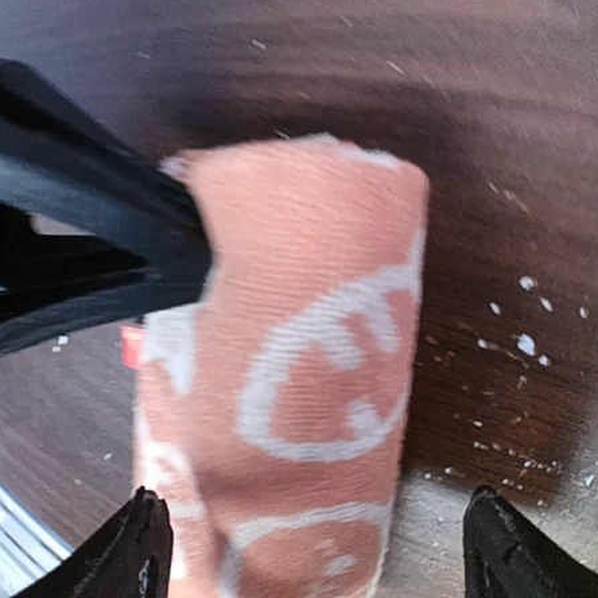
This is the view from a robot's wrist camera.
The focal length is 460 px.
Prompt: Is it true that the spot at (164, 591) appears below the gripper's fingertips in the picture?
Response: yes

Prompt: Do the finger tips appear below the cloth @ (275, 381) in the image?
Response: yes

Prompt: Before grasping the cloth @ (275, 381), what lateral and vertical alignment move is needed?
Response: left by 0.8cm; up by 3.0cm

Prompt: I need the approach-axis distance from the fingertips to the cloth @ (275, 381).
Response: 1.1cm

